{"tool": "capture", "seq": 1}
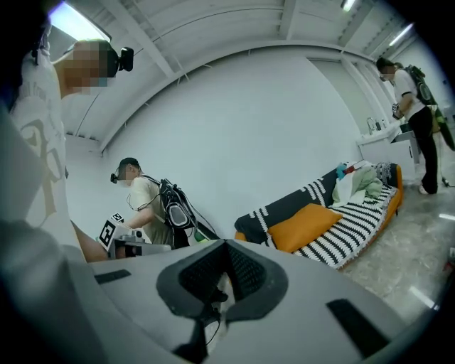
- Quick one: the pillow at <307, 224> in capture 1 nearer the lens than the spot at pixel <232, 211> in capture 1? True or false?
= true
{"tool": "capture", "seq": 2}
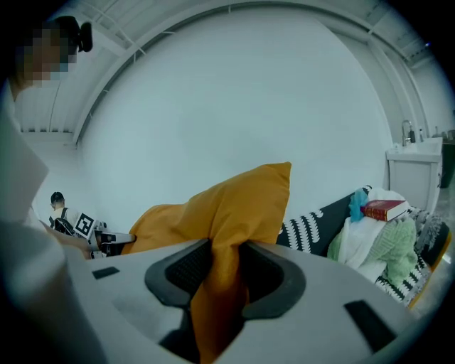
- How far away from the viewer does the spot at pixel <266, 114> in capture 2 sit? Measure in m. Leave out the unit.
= 0.522
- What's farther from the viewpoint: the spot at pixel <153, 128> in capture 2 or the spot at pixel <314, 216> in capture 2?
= spot at pixel <153, 128> in capture 2
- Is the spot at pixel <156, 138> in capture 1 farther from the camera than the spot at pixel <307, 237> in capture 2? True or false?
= true
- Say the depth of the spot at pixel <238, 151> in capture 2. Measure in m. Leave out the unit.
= 0.578
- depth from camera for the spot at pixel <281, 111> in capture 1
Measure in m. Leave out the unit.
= 1.069
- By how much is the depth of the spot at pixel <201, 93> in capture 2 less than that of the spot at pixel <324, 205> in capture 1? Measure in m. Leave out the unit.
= 0.326
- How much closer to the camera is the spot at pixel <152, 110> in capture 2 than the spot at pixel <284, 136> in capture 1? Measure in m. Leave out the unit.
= 0.454
